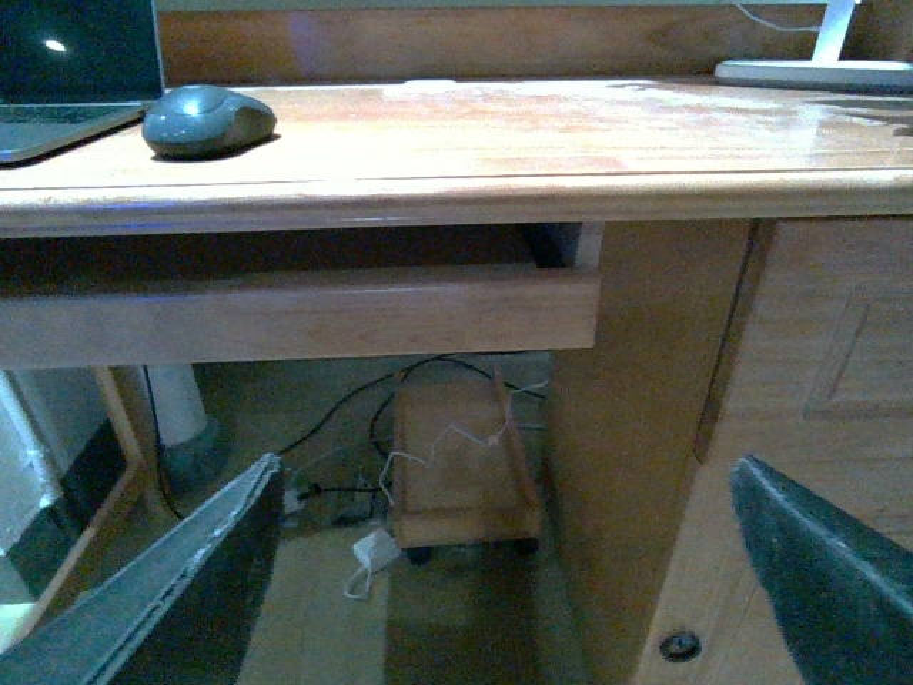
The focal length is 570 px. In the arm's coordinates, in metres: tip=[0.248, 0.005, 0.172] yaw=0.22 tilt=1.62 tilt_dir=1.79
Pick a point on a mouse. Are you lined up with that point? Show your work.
Mouse: at (207, 120)
Going straight down, the gripper lands at: (501, 523)
Error right in the image ~ -0.155 m
Error up in the image ~ 0.280 m
Image right, in the arm's axes = (cos(yaw), sin(yaw)) = (cos(0.22), sin(0.22)) = (0.976, 0.218)
Image up, in the arm's axes = (-sin(yaw), cos(yaw)) = (-0.218, 0.976)
Move = error right * image right + error up * image up = -0.155 * (0.976, 0.218) + 0.280 * (-0.218, 0.976) = (-0.212, 0.239) m
Target = tip + move = (0.248, 0.005) + (-0.212, 0.239) = (0.036, 0.244) m
Distance to move = sqrt((-0.212)**2 + 0.239**2) = 0.319 m
Lined up (within 0.02 m)? 0.319 >= 0.02, so no
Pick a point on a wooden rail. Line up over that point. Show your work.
Wooden rail: at (301, 316)
Going straight down, the gripper lands at: (501, 523)
Error right in the image ~ -0.102 m
Error up in the image ~ 0.228 m
Image right, in the arm's axes = (cos(yaw), sin(yaw)) = (cos(0.22), sin(0.22)) = (0.976, 0.218)
Image up, in the arm's axes = (-sin(yaw), cos(yaw)) = (-0.218, 0.976)
Move = error right * image right + error up * image up = -0.102 * (0.976, 0.218) + 0.228 * (-0.218, 0.976) = (-0.149, 0.200) m
Target = tip + move = (0.248, 0.005) + (-0.149, 0.200) = (0.099, 0.205) m
Distance to move = sqrt((-0.149)**2 + 0.200**2) = 0.249 m
Lined up to begin with (within 0.02 m)? 0.249 >= 0.02, so no
